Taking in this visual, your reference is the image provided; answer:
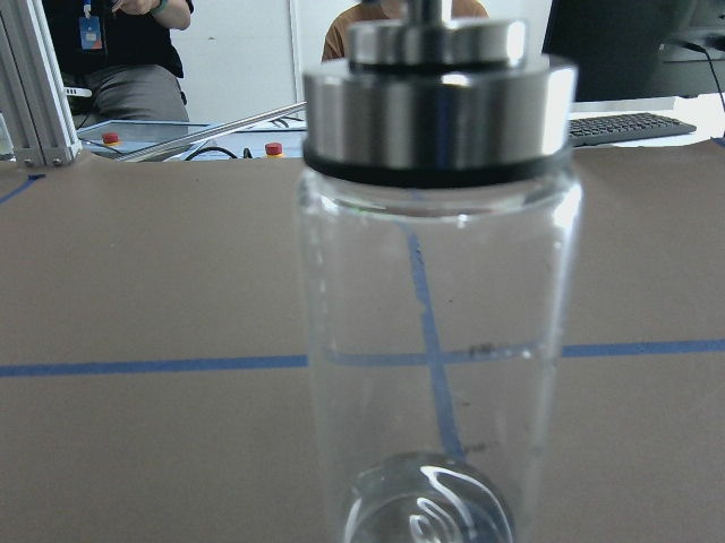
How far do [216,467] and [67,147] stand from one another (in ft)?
1.695

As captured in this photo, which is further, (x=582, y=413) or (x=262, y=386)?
(x=262, y=386)

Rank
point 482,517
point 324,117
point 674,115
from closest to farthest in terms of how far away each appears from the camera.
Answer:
point 482,517, point 324,117, point 674,115

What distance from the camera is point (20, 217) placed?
485 millimetres

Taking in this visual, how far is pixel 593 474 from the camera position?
216 mm

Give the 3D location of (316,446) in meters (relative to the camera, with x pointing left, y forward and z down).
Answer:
(0.021, 0.232, 0.078)

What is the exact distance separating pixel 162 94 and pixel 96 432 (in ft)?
4.617

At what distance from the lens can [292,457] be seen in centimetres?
22.6

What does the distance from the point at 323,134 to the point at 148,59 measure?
1.448 meters

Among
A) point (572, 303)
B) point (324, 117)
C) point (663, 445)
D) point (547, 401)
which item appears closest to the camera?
point (663, 445)

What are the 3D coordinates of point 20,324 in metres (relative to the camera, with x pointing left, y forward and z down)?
(0.214, 0.326, 0.034)

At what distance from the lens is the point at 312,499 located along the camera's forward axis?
0.208 meters

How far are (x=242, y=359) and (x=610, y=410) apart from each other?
18.9 cm

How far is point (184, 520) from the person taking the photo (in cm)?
20.1

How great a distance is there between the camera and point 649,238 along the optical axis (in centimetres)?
41.7

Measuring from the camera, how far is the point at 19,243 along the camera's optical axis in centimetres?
43.4

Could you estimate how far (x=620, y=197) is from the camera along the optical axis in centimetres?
49.8

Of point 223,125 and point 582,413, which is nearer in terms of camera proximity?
point 582,413

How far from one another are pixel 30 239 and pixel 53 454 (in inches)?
10.86

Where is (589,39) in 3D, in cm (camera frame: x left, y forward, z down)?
(-30.3, 70.1, -31.0)

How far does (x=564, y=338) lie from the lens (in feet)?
0.981

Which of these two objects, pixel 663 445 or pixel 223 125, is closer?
pixel 663 445

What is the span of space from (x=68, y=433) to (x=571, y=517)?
221 mm
